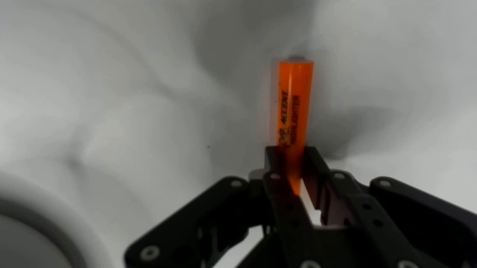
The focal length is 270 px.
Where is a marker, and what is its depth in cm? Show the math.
Location: (295, 68)
Edge pixels: (277, 124), (306, 127)
Apparent size = √((306 − 277)² + (127 − 124)²) = 29 px
Physical size ≈ 1.6 cm
Distance from the camera = focal length × physical size / apparent size = 270 × 1.6 / 29 = 14.9 cm
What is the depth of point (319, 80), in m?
0.156
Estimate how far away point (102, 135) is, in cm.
17.6
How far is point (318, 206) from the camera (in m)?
0.137
